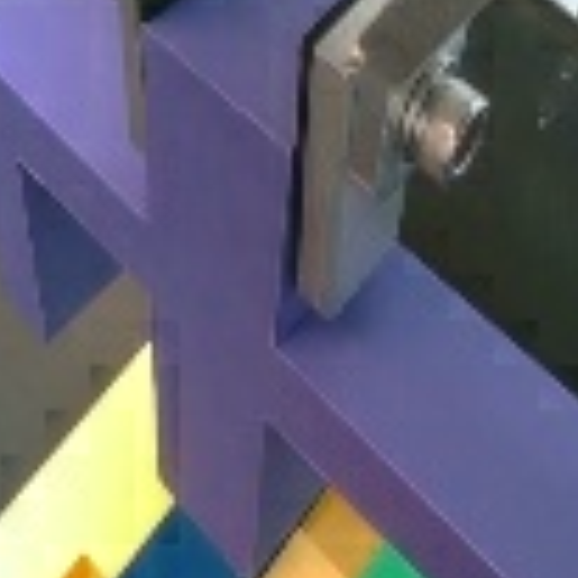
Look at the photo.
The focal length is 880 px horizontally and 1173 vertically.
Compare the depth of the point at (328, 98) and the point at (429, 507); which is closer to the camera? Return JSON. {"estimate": "point at (328, 98)"}
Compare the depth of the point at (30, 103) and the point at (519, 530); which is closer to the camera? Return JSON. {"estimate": "point at (519, 530)"}
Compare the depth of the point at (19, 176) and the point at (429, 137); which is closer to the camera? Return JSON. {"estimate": "point at (429, 137)"}
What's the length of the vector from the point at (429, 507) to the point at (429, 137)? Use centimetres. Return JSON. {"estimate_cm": 5}
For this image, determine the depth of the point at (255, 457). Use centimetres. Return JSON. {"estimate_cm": 17}
